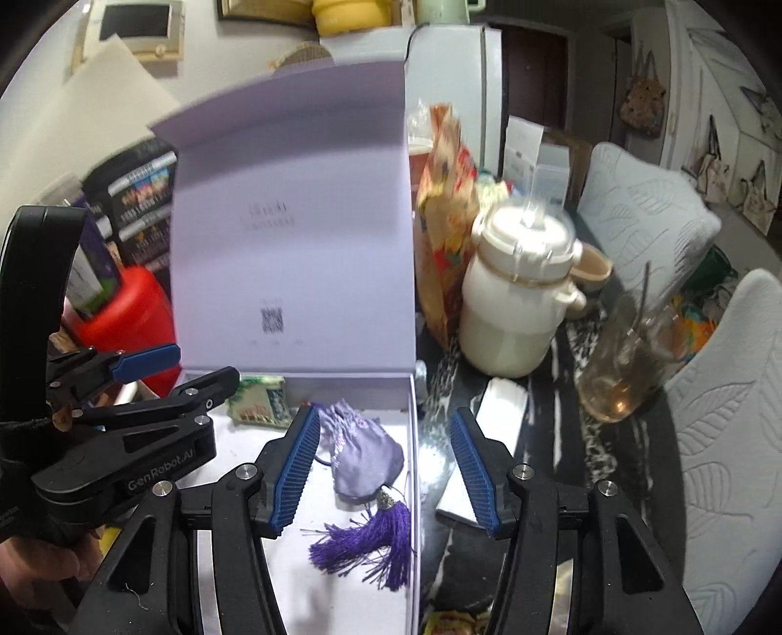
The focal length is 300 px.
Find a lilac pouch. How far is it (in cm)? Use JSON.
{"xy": [362, 455], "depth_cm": 20.6}
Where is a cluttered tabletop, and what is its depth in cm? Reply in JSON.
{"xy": [553, 391], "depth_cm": 26.8}
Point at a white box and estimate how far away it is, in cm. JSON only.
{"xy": [413, 440], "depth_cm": 20.3}
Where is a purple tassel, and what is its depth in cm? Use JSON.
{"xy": [372, 547], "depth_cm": 18.2}
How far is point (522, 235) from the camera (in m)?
0.19
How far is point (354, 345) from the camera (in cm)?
22.6
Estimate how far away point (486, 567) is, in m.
0.17
